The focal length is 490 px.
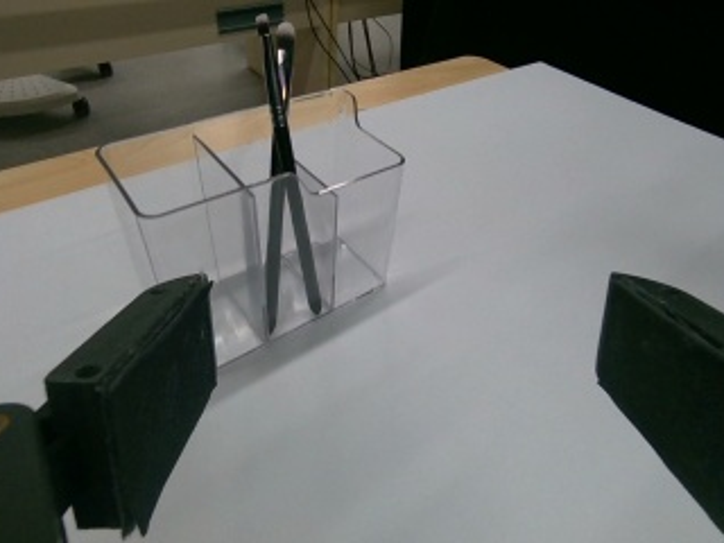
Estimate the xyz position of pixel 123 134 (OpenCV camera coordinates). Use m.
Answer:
(-0.788, -0.452, 1.604)

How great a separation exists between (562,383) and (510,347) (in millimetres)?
32

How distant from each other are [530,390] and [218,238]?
6.70 inches

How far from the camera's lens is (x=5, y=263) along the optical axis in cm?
29.1

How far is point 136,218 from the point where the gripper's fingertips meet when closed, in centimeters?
11.0

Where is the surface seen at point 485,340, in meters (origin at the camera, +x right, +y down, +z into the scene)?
(0.068, 0.038, 0.273)

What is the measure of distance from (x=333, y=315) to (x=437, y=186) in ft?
0.520

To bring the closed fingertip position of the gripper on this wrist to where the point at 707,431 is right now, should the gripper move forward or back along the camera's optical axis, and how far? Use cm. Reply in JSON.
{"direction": "back", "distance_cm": 4.1}

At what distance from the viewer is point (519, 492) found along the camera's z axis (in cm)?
21.2

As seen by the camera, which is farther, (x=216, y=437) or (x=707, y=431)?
(x=216, y=437)

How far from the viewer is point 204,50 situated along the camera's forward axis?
2192mm

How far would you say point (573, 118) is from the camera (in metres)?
0.493

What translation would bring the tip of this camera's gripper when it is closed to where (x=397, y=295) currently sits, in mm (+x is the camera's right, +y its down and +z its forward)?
(13, 7, 181)

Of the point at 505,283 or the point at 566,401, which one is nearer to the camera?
the point at 566,401

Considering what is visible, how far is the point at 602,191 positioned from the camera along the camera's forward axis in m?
0.395

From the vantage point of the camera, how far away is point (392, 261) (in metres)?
0.316

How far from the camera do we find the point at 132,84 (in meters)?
1.895

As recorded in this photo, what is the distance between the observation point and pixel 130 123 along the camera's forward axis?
1666 mm

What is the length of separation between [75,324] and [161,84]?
191.4 cm

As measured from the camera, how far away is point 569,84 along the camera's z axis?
1.822ft

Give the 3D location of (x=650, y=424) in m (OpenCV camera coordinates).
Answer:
(0.049, 0.026, 0.084)

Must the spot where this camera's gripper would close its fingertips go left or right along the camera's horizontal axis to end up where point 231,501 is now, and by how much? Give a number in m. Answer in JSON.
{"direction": "left", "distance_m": 0.062}

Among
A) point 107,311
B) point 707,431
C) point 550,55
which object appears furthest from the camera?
point 550,55

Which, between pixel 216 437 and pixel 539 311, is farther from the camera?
pixel 539 311

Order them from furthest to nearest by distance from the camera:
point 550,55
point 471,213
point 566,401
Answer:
point 550,55
point 471,213
point 566,401

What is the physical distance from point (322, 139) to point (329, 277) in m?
0.078

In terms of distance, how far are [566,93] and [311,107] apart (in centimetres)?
39.1
